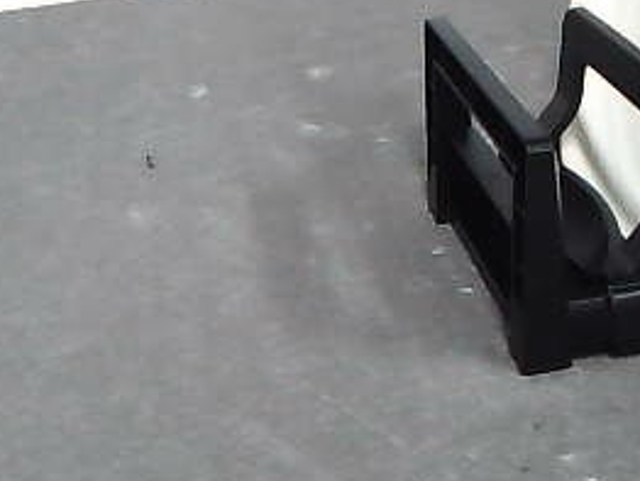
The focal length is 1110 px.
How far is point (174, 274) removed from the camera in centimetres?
41.7

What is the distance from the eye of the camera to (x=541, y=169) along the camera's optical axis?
0.318 meters

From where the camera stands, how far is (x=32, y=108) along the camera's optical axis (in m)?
0.582

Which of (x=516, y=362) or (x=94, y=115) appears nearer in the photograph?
(x=516, y=362)

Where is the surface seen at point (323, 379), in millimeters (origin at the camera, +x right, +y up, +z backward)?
(1, -44, -351)

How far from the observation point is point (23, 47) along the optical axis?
67.0 cm

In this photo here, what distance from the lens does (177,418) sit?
339 millimetres

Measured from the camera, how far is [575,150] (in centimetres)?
43.0

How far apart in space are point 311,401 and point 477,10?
14.51 inches

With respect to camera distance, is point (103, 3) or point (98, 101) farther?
point (103, 3)

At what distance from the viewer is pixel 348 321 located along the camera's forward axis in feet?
1.248

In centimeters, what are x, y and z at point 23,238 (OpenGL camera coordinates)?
(-12.2, 0.1, -45.3)

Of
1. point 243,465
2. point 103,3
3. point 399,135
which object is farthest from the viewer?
point 103,3

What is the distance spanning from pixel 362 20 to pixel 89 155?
0.672 ft

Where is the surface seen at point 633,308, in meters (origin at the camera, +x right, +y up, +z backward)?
(0.097, -0.021, -0.346)

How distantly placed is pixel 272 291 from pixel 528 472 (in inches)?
5.08

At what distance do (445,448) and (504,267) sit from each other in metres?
0.071

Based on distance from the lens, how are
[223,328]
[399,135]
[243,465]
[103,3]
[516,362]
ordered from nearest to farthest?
[243,465] → [516,362] → [223,328] → [399,135] → [103,3]

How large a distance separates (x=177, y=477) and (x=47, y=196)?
0.683 ft

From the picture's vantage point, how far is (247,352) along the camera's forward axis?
368mm

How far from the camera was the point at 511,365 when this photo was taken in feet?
1.150

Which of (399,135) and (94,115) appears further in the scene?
(94,115)
